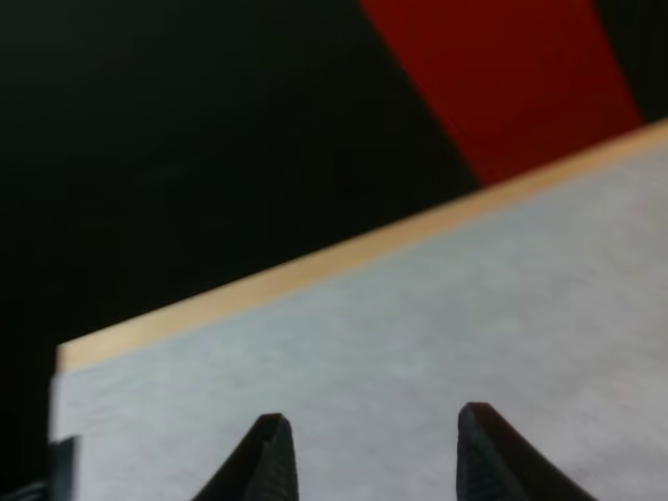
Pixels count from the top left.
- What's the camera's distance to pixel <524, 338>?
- roughly 55.6 cm
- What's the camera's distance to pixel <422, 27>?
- roughly 90.2 cm
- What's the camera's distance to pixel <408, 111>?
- roughly 97.2 cm
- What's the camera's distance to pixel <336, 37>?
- roughly 87.1 cm
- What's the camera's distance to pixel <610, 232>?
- roughly 62.6 cm
